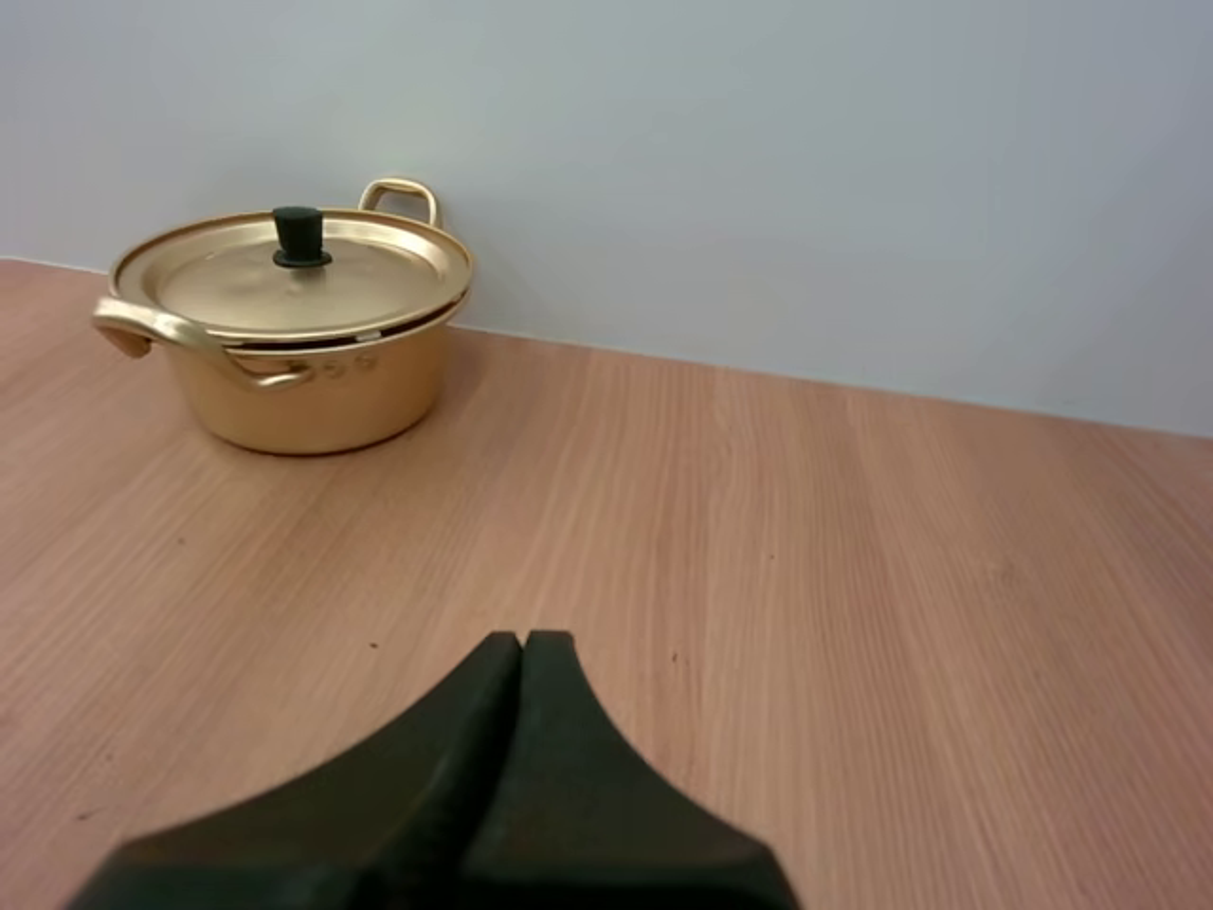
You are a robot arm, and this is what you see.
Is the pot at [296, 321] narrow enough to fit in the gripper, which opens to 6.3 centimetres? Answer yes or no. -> no
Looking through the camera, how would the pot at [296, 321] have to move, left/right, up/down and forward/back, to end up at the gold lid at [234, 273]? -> 4.5 centimetres to the left, 3.0 centimetres up and 3.3 centimetres forward
